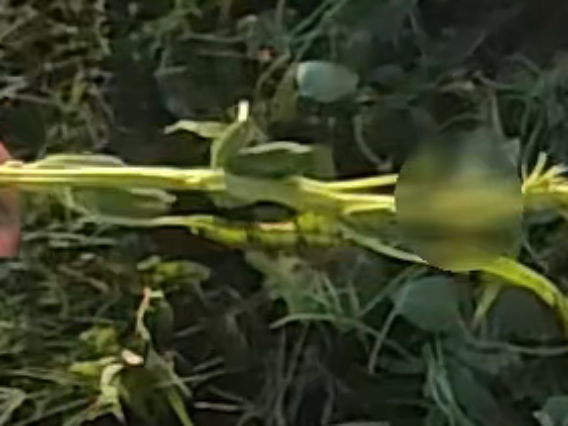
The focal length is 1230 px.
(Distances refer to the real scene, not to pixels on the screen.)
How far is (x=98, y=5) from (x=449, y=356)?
2.212 feet

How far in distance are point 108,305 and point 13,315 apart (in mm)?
114

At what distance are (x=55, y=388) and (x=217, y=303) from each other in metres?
0.208

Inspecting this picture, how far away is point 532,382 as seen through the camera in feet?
3.597

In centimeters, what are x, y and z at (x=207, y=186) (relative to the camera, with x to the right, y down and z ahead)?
(-2.3, -0.8, 37.7)

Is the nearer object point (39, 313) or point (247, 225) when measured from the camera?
point (247, 225)

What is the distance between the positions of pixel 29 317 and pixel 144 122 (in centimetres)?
26.1

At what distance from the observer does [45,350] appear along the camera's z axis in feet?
4.380

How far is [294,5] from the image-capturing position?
4.544ft

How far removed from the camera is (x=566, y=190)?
39.2cm

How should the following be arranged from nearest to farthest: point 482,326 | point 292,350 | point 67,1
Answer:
point 482,326
point 292,350
point 67,1

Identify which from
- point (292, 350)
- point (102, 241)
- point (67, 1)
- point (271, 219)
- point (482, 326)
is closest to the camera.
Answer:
point (271, 219)

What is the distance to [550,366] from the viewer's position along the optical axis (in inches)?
42.49

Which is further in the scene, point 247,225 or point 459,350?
point 459,350

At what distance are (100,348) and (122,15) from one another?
432mm

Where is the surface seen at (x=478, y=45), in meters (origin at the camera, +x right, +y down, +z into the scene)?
(0.193, -0.167, 1.224)

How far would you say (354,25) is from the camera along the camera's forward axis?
4.362 feet

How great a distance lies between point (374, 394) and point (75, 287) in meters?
0.370

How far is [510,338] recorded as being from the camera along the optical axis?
1.081m

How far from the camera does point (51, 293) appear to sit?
1.359 m

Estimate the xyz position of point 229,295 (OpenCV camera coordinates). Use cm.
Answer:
(-5.9, 9.0, 133.5)

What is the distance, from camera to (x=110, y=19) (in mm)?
1518

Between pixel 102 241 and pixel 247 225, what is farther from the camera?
pixel 102 241
